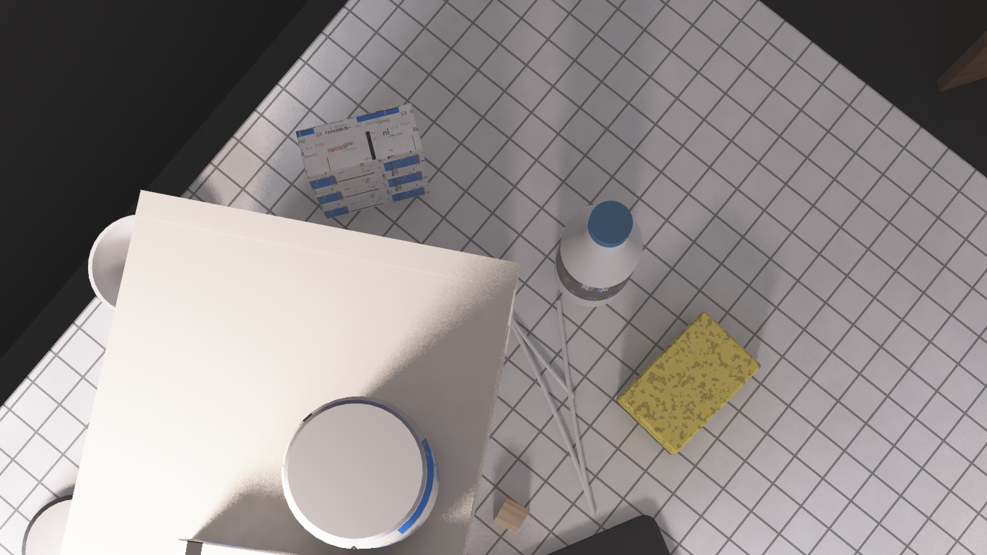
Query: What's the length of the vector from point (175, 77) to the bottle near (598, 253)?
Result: approximately 3.0 feet
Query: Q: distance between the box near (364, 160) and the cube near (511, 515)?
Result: approximately 1.0 feet
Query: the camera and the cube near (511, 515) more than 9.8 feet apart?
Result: no
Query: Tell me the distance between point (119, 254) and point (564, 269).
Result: approximately 1.2 feet
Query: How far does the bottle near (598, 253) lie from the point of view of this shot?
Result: approximately 4.3 feet
